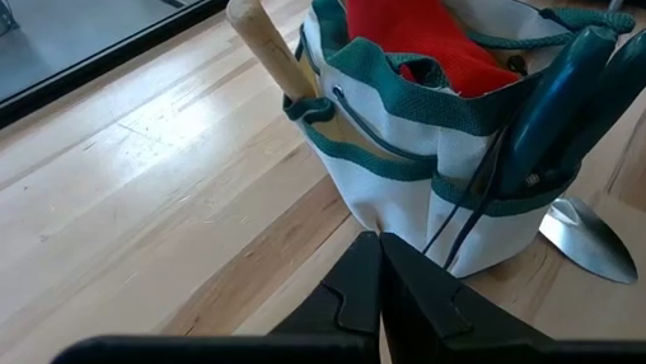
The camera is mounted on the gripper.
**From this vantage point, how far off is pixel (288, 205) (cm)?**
It's roughly 33.4 centimeters from the lens.

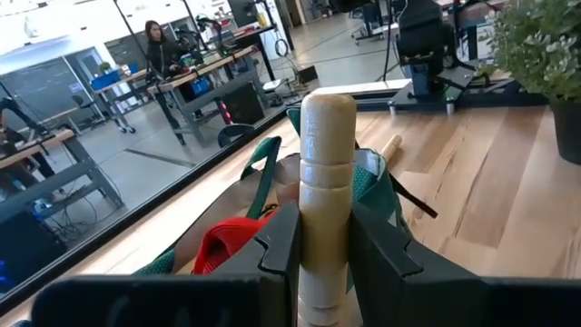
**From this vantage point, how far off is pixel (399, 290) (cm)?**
It's roughly 6.3 centimeters from the lens.

